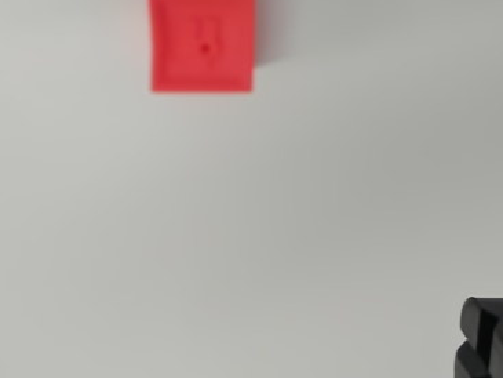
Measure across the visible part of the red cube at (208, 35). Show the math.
True span ≈ 5.4 cm
Edges: (150, 35), (255, 35)
Span in the image = 255 - 150 = 105 px
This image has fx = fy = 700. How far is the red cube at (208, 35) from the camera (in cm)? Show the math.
Distance = focal length × true span / span in the image = 700 × 5.4 / 105 = 36.0 cm
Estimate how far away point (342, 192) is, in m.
0.435
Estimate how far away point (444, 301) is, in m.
0.456
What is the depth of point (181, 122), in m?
0.424
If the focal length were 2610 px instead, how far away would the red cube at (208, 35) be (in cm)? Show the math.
Distance = focal length × true span / span in the image = 2610 × 5.4 / 105 = 134.2 cm
